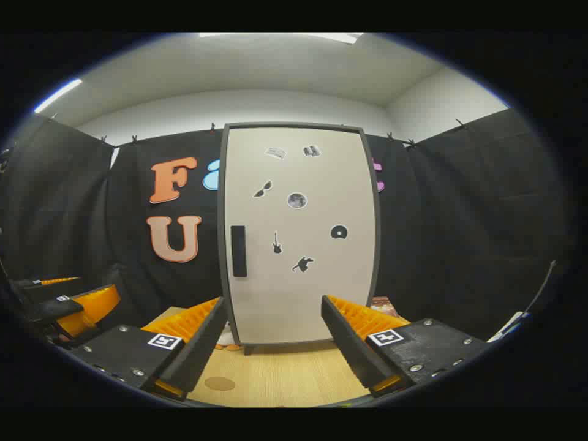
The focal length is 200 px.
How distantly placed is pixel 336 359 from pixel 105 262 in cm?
122.1

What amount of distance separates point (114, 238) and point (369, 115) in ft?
7.74

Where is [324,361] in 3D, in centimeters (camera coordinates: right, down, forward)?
(12.5, 53.7, 49.4)

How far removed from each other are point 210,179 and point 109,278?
88.5cm

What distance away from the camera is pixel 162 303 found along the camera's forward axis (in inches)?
34.14

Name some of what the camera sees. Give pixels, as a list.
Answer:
- coaster (219, 383)
- light wooden table (293, 380)

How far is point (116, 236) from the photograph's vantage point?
766 millimetres

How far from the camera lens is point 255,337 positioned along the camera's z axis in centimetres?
41.6

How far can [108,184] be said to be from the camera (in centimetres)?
76.5

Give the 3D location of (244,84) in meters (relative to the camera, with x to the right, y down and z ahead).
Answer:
(-0.397, -1.404, 1.324)

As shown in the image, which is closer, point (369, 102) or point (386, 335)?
point (386, 335)

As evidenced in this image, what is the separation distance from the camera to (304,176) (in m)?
0.43

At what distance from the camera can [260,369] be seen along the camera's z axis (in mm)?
457

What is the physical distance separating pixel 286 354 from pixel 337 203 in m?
0.61

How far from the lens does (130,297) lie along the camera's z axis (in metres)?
0.75

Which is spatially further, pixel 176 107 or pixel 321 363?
pixel 176 107

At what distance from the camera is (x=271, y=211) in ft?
1.36

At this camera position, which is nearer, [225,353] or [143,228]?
[225,353]
